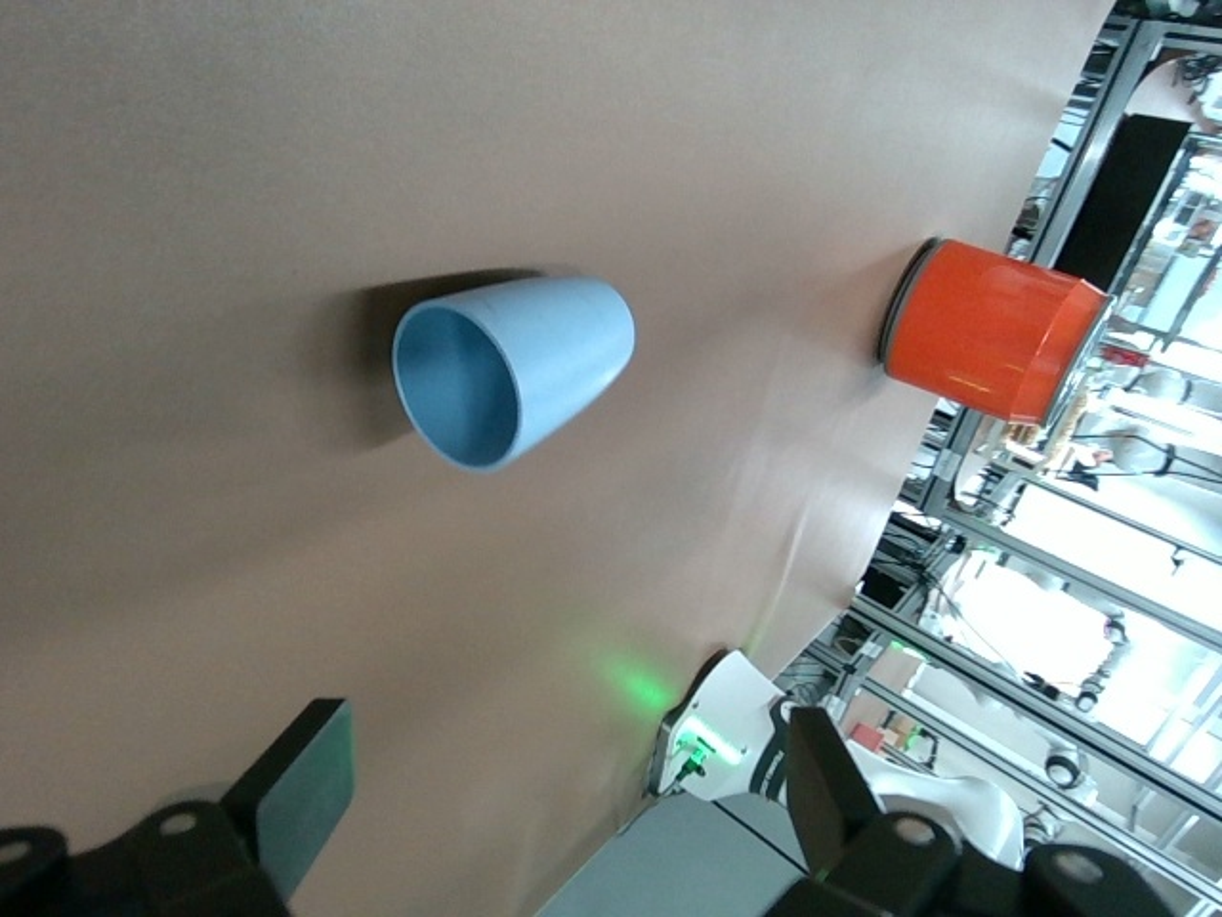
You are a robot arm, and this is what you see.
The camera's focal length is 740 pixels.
Query: From this photo, how wide is the orange can located at 990,333, in cm?
Result: 20.7 cm
Query: Depth of the orange can located at 990,333 from the viewer, in cm?
Result: 80.8 cm
